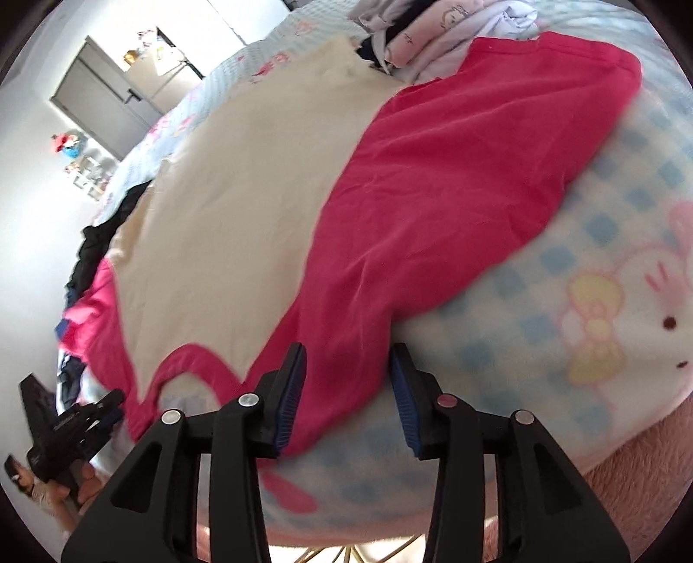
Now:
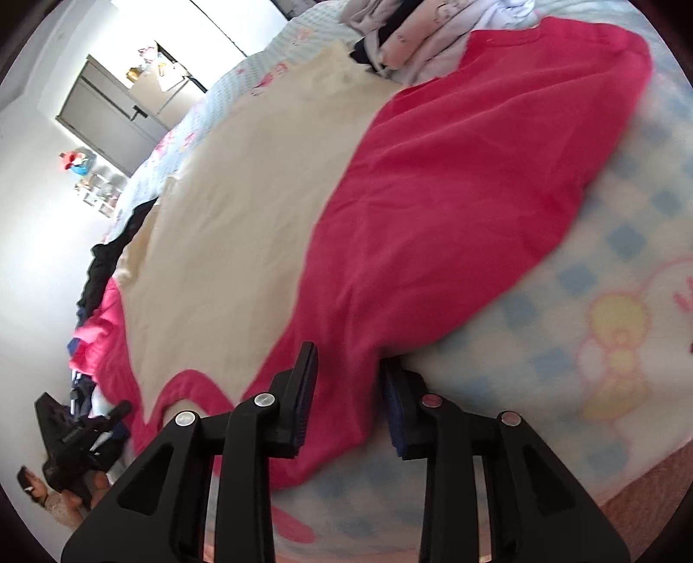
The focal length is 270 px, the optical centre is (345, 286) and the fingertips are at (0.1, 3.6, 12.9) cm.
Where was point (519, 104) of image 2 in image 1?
[513, 108]
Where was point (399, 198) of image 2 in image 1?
[403, 185]
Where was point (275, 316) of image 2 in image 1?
[284, 289]
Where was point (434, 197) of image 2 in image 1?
[434, 185]
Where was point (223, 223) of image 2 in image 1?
[223, 204]
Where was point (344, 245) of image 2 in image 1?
[352, 225]
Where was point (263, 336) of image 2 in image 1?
[271, 307]
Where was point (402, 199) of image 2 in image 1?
[405, 186]
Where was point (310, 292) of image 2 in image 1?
[319, 266]
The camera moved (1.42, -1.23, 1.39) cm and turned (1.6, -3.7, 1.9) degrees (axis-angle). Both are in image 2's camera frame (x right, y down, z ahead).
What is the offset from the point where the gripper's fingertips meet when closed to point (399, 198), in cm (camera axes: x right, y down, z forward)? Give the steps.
Same point in image 1: (403, 185)
Lens distortion: small
With the camera's turn undone = (403, 185) rotated by (-1.6, 3.7, -1.9) degrees = (418, 190)
Shift in x = 418 - 399 = 19 px
Pixels from centre = 418 - 345 = 73 px
Depth = (focal length * move right - pixels from centre * move ahead) / shift = (270 * 1.42 - 73 * 1.39) / 19 = (383.4 - 101.47) / 19 = 281.93 / 19 = 14.8 cm
Right of the camera ~ 3.1 cm
Down from the camera ~ -5.0 cm
Offset = (right, down, depth) - fingertips = (3.1, -5.0, 14.8) - (0.1, 3.6, 12.9) = (3.0, -8.6, 1.9) cm
Between the fingers? no
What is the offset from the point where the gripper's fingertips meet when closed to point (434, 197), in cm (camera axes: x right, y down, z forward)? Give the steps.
Same point in image 1: (434, 185)
Lens distortion: too large to triangulate
Depth by eye ~ 13.2 cm
Right of the camera ~ 4.7 cm
Down from the camera ~ -4.7 cm
Offset = (right, down, depth) - fingertips = (4.7, -4.7, 13.2) - (0.1, 3.6, 12.9) = (4.6, -8.3, 0.3) cm
Between the fingers? no
